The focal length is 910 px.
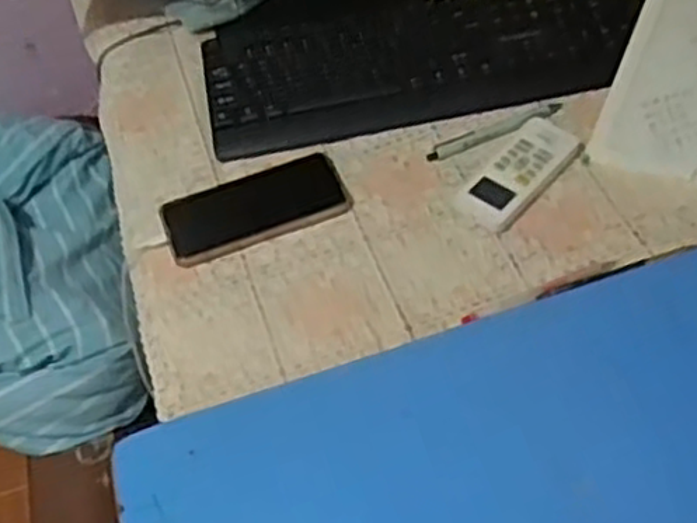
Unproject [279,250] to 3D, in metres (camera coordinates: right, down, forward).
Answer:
(-0.061, -0.010, 0.810)

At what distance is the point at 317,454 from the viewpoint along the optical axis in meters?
0.664

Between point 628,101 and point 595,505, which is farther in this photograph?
point 628,101

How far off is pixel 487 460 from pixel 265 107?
432 mm

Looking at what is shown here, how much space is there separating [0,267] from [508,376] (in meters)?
0.672

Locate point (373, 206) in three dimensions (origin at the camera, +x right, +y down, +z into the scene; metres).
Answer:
(0.023, -0.050, 0.830)

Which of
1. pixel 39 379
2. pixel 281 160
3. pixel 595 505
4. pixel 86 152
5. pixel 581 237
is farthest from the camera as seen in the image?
pixel 86 152

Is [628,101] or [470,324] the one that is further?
[628,101]

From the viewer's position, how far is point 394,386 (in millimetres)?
699

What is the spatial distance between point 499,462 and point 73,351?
61.0cm

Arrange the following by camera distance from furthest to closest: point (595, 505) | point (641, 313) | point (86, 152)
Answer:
point (86, 152)
point (641, 313)
point (595, 505)

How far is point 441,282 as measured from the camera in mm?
769

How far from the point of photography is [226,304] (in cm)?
77.8

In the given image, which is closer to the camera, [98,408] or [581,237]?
[581,237]

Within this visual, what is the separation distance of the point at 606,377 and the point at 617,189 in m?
0.208

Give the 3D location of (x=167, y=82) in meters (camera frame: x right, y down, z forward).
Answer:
(-0.190, -0.189, 0.972)

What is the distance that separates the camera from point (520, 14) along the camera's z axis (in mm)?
935

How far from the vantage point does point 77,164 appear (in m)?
1.263

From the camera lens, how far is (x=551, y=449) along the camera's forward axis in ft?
2.108

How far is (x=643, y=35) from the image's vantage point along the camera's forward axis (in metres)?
0.872

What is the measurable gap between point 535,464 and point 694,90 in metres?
0.402

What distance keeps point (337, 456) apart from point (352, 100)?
389 mm

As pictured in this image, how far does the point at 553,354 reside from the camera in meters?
0.696
